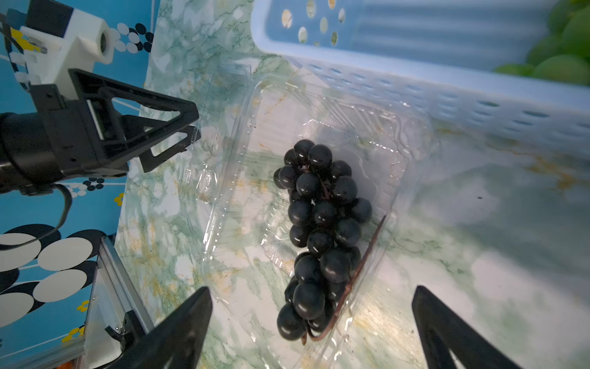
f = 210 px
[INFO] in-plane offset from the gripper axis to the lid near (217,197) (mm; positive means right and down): (-113, 44)
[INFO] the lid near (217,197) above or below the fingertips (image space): above
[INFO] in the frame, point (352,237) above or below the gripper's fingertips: above
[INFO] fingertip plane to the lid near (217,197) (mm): 158
